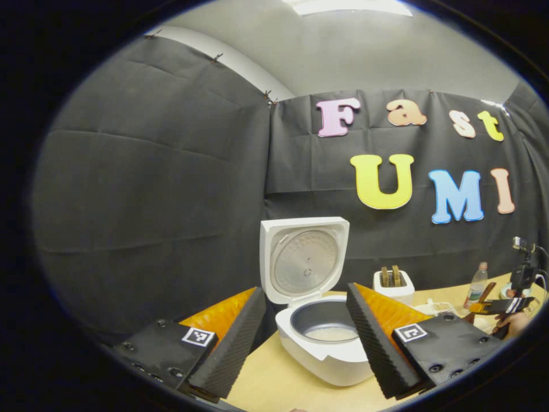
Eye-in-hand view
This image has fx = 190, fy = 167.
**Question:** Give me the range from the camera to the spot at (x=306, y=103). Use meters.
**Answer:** 1.144 m

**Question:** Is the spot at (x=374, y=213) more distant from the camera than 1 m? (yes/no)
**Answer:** No

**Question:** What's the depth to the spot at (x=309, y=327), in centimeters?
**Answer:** 40.7 cm

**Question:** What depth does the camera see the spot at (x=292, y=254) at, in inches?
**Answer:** 16.9 in

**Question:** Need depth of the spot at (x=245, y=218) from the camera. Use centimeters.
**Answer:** 99.4 cm

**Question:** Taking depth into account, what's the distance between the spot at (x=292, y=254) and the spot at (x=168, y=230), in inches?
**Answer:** 19.5 in

